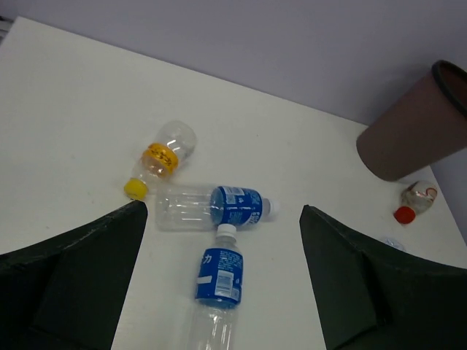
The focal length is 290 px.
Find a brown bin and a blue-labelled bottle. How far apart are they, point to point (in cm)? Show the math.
Brown bin: pixel (422, 129), depth ≈ 60.2 cm
Blue-labelled bottle: pixel (201, 207), depth ≈ 48.6 cm
Offset across the image ≈ 47.9 cm
Depth offset = 60.2 − 48.6 = 11.6 cm
Straight-line distance = √(offset across the image² + depth offset²) = √(47.9² + 11.6²) = 49.3 cm
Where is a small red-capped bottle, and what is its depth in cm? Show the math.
Location: (419, 196)
Edge pixels: (405, 189), (422, 212)
Apparent size = √((422 − 405)² + (212 − 189)²) = 29 px
Actual size ≈ 6.6 cm
Depth = focal length × actual size / apparent size = 290 × 6.6 / 29 = 66.0 cm
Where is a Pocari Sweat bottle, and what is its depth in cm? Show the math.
Location: (217, 297)
Edge pixels: (197, 285), (241, 291)
Apparent size = √((241 − 197)² + (291 − 285)²) = 44 px
Actual size ≈ 5.9 cm
Depth = focal length × actual size / apparent size = 290 × 5.9 / 44 = 38.9 cm
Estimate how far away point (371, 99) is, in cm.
75.2
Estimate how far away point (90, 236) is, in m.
0.095
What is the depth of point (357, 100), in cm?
75.5
